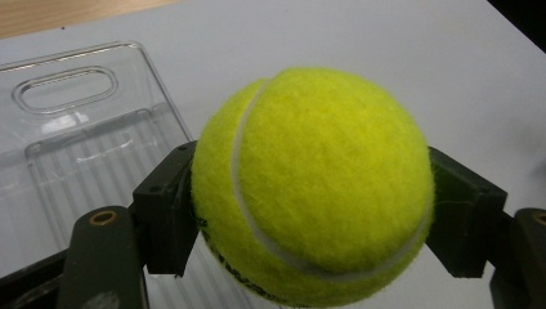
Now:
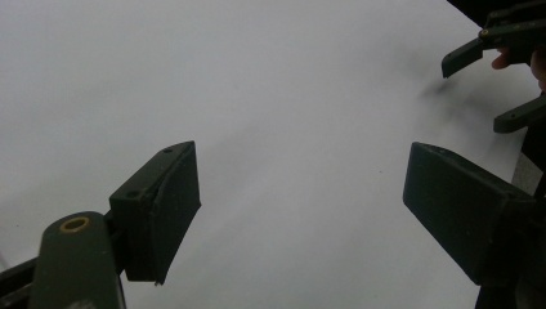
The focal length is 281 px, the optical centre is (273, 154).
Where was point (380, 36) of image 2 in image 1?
[495, 111]
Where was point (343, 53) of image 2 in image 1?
[461, 127]
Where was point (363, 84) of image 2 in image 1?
[478, 158]
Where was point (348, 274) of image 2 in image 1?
out of view
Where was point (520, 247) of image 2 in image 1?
on the gripper
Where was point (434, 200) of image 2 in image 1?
on the gripper
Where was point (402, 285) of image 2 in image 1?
out of view
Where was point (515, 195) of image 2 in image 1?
on the gripper
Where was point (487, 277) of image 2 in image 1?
on the gripper
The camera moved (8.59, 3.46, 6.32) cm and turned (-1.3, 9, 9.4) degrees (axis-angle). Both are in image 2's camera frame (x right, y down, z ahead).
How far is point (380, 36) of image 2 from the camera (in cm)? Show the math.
In image 1: (495, 111)
Lens distortion: small
With the camera's turn undone = (495, 111) rotated by (1.3, -9, -9.4) degrees = (423, 80)
Disparity in y = 80 - 36 = 44 px
Pixels from centre = 80 - 154 = -74 px
Depth = (focal length * move down - pixels from centre * move ahead) / disparity = (281 * 3.46 - (-74) * 6.32) / 44 = (972.26 - (-467.68)) / 44 = 1439.94 / 44 = 32.7 cm
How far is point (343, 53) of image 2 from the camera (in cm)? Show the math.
In image 1: (461, 127)
Lens distortion: small
With the camera's turn undone = (461, 127) rotated by (1.3, -9, -9.4) degrees = (397, 99)
Disparity in x = 397 - 343 = 54 px
Pixels from centre = 397 - 273 = 124 px
Depth = (focal length * move right - pixels from centre * move ahead) / disparity = (281 * 8.59 - 124 * 6.32) / 54 = (2413.79 - 783.68) / 54 = 1630.11 / 54 = 30.2 cm
